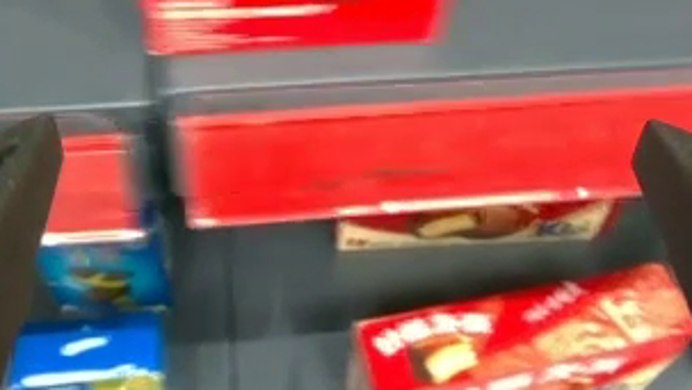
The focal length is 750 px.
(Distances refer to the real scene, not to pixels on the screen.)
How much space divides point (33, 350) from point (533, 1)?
1.243 feet

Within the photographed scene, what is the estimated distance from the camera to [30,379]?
1.530ft

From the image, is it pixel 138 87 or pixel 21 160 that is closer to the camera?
pixel 21 160

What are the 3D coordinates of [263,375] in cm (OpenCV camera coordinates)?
(-6.8, 14.6, 60.7)

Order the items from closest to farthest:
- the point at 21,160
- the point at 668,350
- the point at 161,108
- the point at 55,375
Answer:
the point at 21,160 → the point at 161,108 → the point at 55,375 → the point at 668,350

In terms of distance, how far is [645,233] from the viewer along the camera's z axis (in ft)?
2.279

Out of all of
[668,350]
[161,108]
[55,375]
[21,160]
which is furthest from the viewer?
[668,350]

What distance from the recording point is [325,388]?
0.604 m

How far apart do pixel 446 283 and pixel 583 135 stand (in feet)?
1.357

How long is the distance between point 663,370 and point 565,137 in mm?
431

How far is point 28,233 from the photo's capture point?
104 millimetres

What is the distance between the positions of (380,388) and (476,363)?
67 millimetres

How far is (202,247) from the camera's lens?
0.667 meters

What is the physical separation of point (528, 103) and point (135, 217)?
5.40 inches

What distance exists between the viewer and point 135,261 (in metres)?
0.565

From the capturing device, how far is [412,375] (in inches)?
19.84

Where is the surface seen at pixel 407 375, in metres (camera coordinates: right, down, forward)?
(0.040, 0.119, 0.504)

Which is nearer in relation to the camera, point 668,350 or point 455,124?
point 455,124

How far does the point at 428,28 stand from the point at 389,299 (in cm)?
42.2

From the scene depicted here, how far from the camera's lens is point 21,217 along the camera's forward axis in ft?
0.330

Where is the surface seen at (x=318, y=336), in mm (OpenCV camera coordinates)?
(-24, 117, 627)

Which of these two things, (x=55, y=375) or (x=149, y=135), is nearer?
(x=149, y=135)

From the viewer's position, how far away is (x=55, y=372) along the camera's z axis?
18.53 inches
